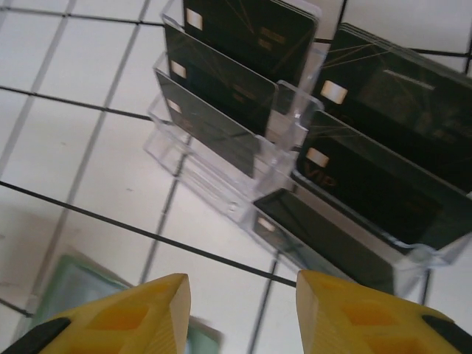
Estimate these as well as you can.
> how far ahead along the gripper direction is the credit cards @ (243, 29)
about 10.2 cm
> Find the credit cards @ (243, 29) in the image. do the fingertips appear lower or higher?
lower
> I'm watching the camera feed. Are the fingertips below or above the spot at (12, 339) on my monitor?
above
